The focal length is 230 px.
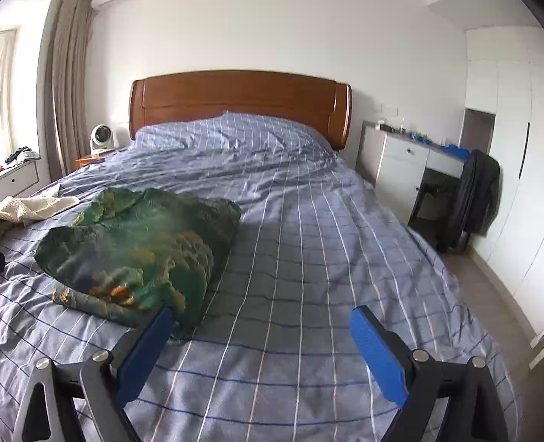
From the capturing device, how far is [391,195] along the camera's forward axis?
4.997 feet

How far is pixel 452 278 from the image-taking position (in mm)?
398

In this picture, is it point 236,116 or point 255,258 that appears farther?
point 236,116

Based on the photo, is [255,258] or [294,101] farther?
[294,101]

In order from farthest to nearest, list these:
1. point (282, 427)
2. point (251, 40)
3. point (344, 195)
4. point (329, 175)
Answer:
point (251, 40) → point (329, 175) → point (344, 195) → point (282, 427)

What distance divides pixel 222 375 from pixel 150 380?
8.4 centimetres

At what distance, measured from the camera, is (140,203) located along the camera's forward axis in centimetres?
35.5

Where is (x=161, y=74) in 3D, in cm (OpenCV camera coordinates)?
(-89.3, -125.3, 152.5)

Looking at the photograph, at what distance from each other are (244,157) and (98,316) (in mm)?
1035

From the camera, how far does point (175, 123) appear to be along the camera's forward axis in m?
1.47

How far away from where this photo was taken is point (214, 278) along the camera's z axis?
1.210 ft

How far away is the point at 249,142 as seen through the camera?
4.360ft

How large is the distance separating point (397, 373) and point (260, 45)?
196.9 cm

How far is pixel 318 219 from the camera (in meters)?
0.62

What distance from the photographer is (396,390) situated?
59mm

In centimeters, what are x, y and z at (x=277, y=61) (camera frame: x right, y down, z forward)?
(6.0, -122.5, 149.7)

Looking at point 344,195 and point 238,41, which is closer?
point 344,195

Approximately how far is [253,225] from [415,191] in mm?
1461

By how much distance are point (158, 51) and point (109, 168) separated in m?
1.29

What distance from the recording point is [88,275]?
0.21 m

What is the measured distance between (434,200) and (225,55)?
84.54 inches

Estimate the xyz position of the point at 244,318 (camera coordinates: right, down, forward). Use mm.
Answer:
(-37, 133, 301)

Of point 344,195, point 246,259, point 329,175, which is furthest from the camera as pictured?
point 329,175
